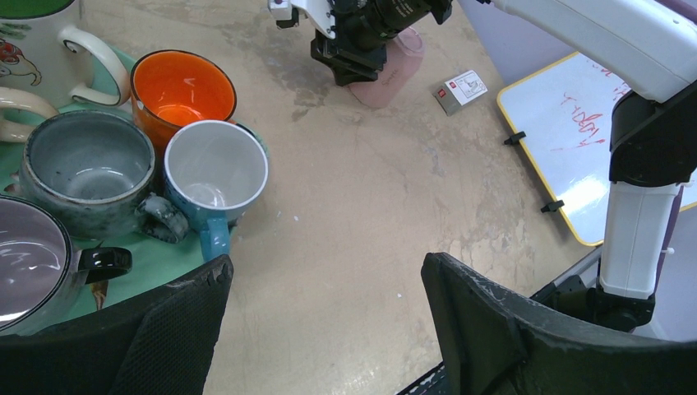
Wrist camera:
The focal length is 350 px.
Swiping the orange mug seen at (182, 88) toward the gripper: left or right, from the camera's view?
right
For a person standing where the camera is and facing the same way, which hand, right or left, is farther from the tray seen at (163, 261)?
right
